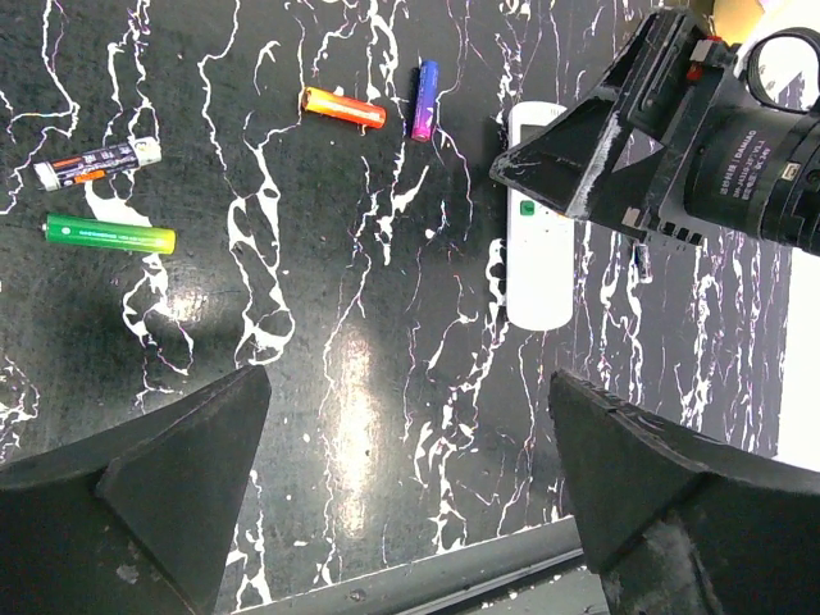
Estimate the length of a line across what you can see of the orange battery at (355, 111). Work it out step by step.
Actual size ≈ 4.5 cm
Opposite edges: (302, 97), (386, 119)
Size in pixels = √((386 − 302)² + (119 − 97)²) = 87 px
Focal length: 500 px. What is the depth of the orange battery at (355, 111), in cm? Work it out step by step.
Distance = focal length × actual size ÷ size in pixels = 500 × 4.5 ÷ 87 = 25.9 cm
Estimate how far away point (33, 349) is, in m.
0.184
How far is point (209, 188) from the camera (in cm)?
21.9
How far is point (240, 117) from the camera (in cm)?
22.5
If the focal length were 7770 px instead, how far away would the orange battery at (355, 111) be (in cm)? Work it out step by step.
Distance = focal length × actual size ÷ size in pixels = 7770 × 4.5 ÷ 87 = 401.9 cm
